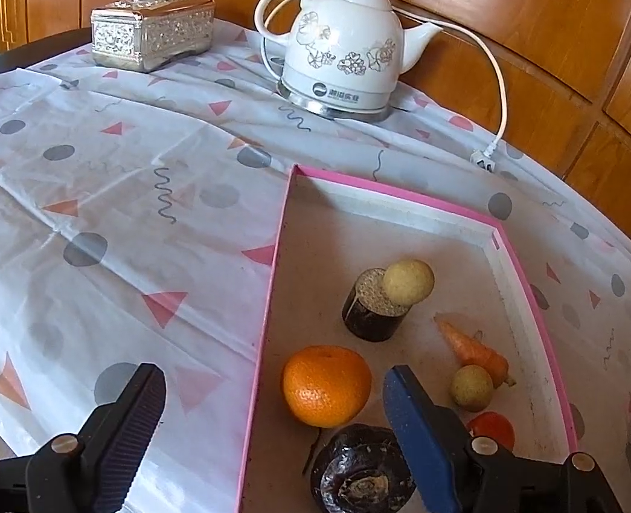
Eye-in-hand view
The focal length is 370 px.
Say the depth of point (518, 415). Use a full sentence.
Point (518, 415) appears at a camera distance of 7.7 inches.
Less than 20 inches between the lens and point (355, 246)?
yes
How far does the camera sit from point (158, 37)? Use a full sentence.
The camera sees point (158, 37) at a depth of 16.3 inches.
Can you tell me which is farther away, point (261, 66) or point (565, 290)? Use a full sentence.
Between point (261, 66) and point (565, 290), the object deeper in the scene is point (261, 66).
what is distance of point (456, 396) to the camera
Use a full sentence.
Point (456, 396) appears at a camera distance of 7.4 inches.
